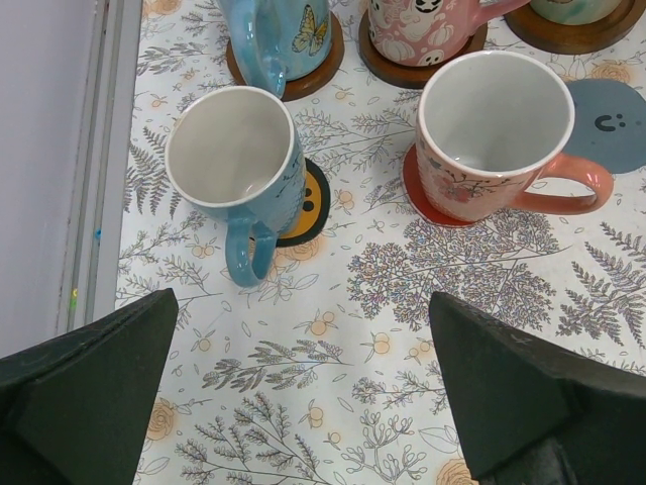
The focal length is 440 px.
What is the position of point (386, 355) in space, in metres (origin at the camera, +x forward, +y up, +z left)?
(0.310, -0.080, -0.045)

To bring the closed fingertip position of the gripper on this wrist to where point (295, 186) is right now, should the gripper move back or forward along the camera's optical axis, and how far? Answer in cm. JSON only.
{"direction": "forward", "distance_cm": 12.4}

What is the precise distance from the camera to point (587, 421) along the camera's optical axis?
2.66 inches

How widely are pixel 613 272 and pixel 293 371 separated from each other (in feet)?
0.77

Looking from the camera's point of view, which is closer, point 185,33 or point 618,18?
point 618,18

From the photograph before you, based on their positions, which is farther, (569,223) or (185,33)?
(185,33)

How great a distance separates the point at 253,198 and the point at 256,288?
0.370 feet

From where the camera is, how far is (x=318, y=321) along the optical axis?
32.4cm

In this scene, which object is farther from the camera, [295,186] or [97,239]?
[97,239]

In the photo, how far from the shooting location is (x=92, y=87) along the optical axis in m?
0.47

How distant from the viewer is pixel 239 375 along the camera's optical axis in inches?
12.57

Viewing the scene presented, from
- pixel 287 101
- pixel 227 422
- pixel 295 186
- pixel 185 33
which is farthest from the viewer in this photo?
pixel 185 33

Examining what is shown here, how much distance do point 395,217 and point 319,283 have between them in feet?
0.26

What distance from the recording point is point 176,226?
1.199ft

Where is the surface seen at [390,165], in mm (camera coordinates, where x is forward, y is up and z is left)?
(356, 63, -54)

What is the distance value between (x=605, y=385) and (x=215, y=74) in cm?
41.3

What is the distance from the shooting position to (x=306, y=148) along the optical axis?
372 millimetres

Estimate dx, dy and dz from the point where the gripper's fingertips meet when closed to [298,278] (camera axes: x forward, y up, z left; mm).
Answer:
(188, -8, 12)

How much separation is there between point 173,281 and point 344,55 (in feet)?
0.83

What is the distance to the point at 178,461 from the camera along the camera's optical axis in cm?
30.6

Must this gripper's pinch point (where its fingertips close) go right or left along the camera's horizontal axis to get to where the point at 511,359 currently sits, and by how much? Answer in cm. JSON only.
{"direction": "right", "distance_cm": 4.7}

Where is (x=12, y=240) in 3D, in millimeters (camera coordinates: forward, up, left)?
(366, 1, 271)

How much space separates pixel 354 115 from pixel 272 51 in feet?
0.28

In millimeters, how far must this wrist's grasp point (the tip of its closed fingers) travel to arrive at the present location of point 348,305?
180

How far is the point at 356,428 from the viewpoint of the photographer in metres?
0.30

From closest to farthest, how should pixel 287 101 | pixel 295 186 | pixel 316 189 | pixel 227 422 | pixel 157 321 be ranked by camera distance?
pixel 157 321 → pixel 295 186 → pixel 227 422 → pixel 316 189 → pixel 287 101

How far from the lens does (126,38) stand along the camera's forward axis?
451mm
